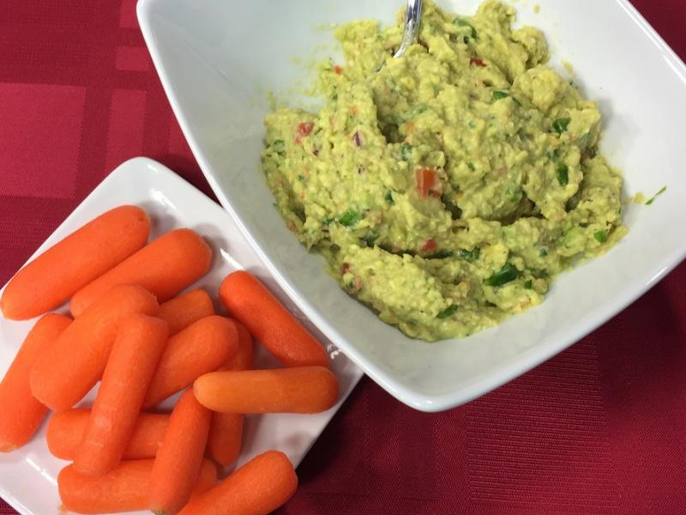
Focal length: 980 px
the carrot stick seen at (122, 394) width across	1.4 cm
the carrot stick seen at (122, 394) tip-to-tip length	5.3 cm
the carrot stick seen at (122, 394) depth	30.9 cm
